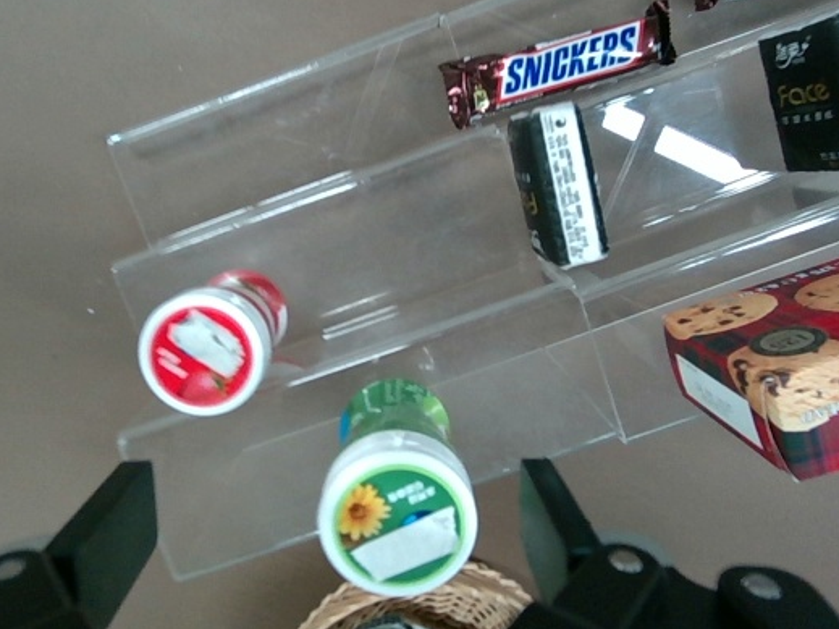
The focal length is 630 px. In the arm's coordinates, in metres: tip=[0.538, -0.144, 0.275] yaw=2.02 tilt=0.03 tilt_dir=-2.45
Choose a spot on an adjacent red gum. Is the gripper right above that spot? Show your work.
Adjacent red gum: at (214, 341)
Going straight down, the gripper lands at: (371, 289)
Error right in the image ≈ -0.063 m
Error up in the image ≈ 0.005 m (as if seen from straight overhead; perspective puts the point's pixel below the landing spot)
Image right, in the arm's axes = (cos(yaw), sin(yaw)) = (cos(2.02), sin(2.02)) = (-0.434, 0.901)
Image up, in the arm's axes = (-sin(yaw), cos(yaw)) = (-0.901, -0.434)
Move = error right × image right + error up × image up = -0.063 × (-0.434, 0.901) + 0.005 × (-0.901, -0.434) = (0.023, -0.059) m
New position = tip + move = (0.538, -0.144) + (0.023, -0.059) = (0.561, -0.203) m
Distance to move = √(0.023² + (-0.059)²) = 0.063 m
Lined up (within 0.02 m)? 0.063 ≥ 0.02, so no
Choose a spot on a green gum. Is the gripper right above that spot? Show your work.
Green gum: at (398, 503)
Going straight down, the gripper lands at: (371, 289)
Error right in the image ≈ 0.014 m
Error up in the image ≈ -0.037 m
Image right, in the arm's axes = (cos(yaw), sin(yaw)) = (cos(2.02), sin(2.02)) = (-0.434, 0.901)
Image up, in the arm's axes = (-sin(yaw), cos(yaw)) = (-0.901, -0.434)
Move = error right × image right + error up × image up = 0.014 × (-0.434, 0.901) + (-0.037) × (-0.901, -0.434) = (0.027, 0.029) m
New position = tip + move = (0.538, -0.144) + (0.027, 0.029) = (0.565, -0.115) m
Distance to move = √(0.027² + 0.029²) = 0.040 m
Lined up (within 0.02 m)? 0.040 ≥ 0.02, so no
